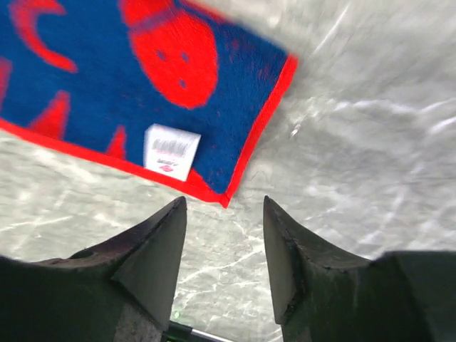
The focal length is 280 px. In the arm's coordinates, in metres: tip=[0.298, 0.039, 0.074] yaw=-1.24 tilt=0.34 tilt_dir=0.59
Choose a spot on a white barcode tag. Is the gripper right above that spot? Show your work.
White barcode tag: pixel (169, 147)
Where the gripper would land: (234, 153)
Gap right in the image ≈ -0.045 m
Gap up in the image ≈ 0.004 m
Image right, in the arm's axes = (cos(yaw), sin(yaw)) = (cos(-1.24), sin(-1.24)) = (0.325, -0.946)
Image up, in the arm's axes = (-sin(yaw), cos(yaw)) = (0.946, 0.325)
Move = gap right · image right + gap up · image up = -0.045 · (0.325, -0.946) + 0.004 · (0.946, 0.325) = (-0.011, 0.044) m
Goal = tip + move = (0.298, 0.039) + (-0.011, 0.044) = (0.287, 0.083) m
Distance to move = √((-0.011)² + 0.044²) = 0.045 m
Lined up (within 0.02 m)? 0.045 ≥ 0.02, so no
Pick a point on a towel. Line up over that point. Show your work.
Towel: pixel (95, 71)
Where the gripper would land: (234, 153)
Gap right in the image ≈ -0.087 m
Gap up in the image ≈ 0.055 m
Image right, in the arm's axes = (cos(yaw), sin(yaw)) = (cos(-1.24), sin(-1.24)) = (0.325, -0.946)
Image up, in the arm's axes = (-sin(yaw), cos(yaw)) = (0.946, 0.325)
Move = gap right · image right + gap up · image up = -0.087 · (0.325, -0.946) + 0.055 · (0.946, 0.325) = (0.024, 0.100) m
Goal = tip + move = (0.298, 0.039) + (0.024, 0.100) = (0.322, 0.139) m
Distance to move = √(0.024² + 0.100²) = 0.103 m
Lined up before moving (within 0.02 m)? 0.103 ≥ 0.02, so no
